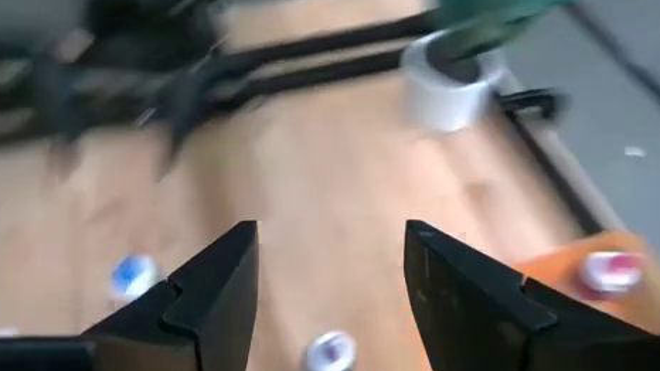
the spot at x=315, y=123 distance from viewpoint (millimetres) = 551
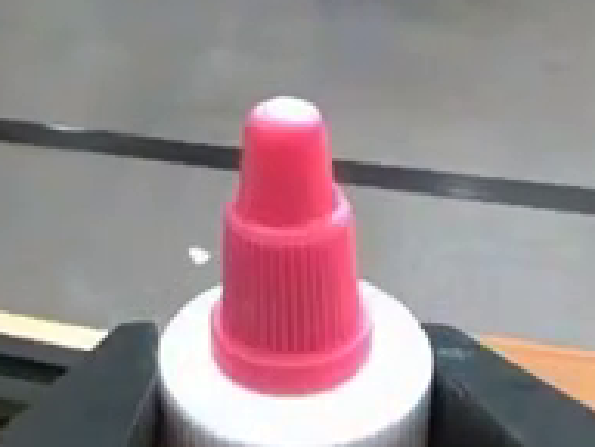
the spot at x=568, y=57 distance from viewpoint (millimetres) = 2014
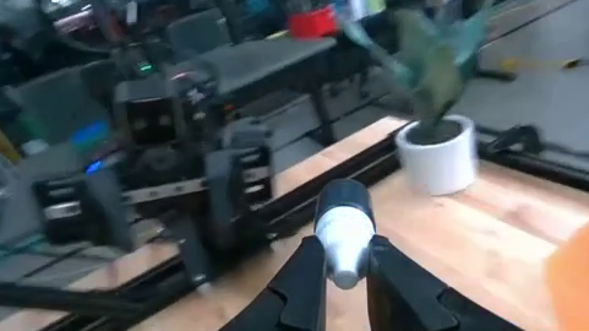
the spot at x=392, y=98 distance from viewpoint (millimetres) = 3042
